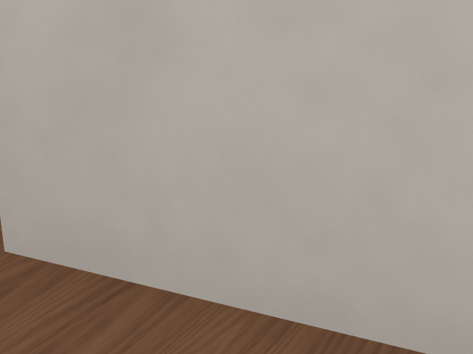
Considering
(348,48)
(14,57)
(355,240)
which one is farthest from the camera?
(14,57)

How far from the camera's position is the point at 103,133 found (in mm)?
331

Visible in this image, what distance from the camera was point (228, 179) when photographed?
1.026 ft

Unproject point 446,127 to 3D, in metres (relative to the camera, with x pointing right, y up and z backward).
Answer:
(0.075, 0.018, -0.267)

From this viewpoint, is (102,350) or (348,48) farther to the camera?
(102,350)

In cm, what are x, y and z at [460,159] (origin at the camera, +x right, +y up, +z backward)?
(8.0, 0.6, -26.9)

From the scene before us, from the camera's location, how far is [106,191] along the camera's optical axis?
342 millimetres

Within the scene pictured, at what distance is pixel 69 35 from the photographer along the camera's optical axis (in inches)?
12.63

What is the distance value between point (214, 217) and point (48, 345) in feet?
0.284

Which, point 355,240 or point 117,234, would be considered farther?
point 117,234

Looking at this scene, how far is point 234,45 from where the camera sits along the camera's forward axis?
290 mm

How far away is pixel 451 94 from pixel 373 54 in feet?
0.101

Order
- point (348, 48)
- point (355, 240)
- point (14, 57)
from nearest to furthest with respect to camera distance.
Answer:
1. point (348, 48)
2. point (355, 240)
3. point (14, 57)

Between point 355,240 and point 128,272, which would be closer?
point 355,240

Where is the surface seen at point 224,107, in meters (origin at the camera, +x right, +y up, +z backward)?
(-0.005, 0.028, -0.302)

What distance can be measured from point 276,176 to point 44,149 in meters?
0.116

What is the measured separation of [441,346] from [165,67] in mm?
158

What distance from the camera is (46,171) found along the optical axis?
0.353 metres

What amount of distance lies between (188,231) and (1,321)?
89mm

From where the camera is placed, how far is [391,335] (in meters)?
0.306

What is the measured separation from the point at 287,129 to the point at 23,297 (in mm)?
147

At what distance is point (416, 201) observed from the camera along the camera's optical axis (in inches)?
11.09

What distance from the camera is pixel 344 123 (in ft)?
0.928
